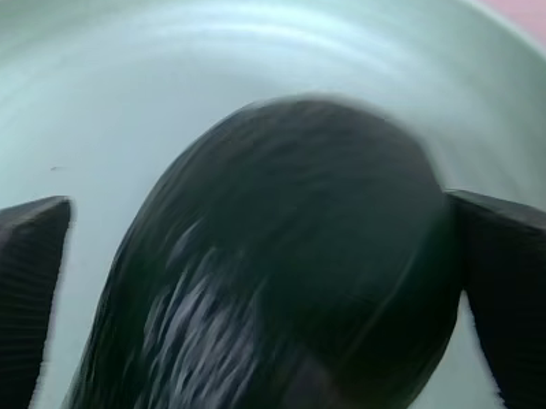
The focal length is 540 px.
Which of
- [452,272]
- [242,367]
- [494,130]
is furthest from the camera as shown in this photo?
[494,130]

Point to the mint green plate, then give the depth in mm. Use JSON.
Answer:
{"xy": [181, 8], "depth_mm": 160}

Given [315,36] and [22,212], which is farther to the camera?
[315,36]

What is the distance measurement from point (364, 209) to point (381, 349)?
0.069ft

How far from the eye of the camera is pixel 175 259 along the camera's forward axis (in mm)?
79

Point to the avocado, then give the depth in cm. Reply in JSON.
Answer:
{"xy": [273, 308], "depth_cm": 7.4}

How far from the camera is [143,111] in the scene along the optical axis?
0.16 m

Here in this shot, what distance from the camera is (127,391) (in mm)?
73

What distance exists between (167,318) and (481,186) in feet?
0.32

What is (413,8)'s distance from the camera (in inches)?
5.98

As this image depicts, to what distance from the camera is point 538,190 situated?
0.454ft

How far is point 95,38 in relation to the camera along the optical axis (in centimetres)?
15.7

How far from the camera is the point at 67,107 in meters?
0.15

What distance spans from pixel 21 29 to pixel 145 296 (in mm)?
111

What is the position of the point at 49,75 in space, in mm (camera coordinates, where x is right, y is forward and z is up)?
(-67, 154, 39)

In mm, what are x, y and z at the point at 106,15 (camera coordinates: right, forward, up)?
(-51, 157, 57)

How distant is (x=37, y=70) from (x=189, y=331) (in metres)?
0.12

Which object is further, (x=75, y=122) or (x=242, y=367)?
(x=75, y=122)

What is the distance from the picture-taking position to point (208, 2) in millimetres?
160
